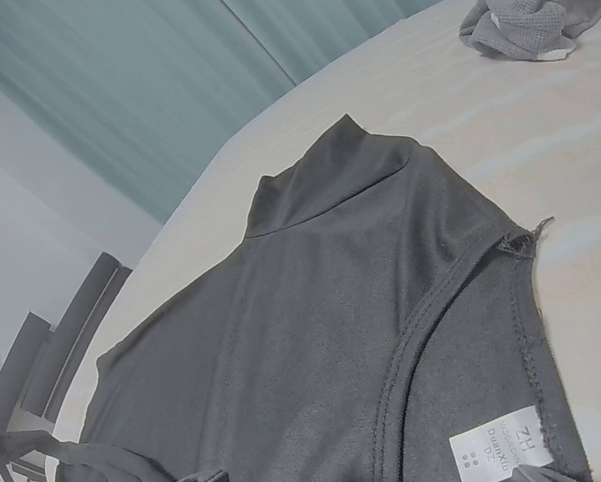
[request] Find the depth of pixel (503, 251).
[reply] 0.116m
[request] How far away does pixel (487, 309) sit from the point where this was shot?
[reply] 0.105m
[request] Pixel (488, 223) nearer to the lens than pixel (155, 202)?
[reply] yes
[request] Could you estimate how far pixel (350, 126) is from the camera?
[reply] 0.310m
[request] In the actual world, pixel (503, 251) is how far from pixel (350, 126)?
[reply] 0.229m
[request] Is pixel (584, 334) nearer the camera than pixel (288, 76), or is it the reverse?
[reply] pixel (584, 334)
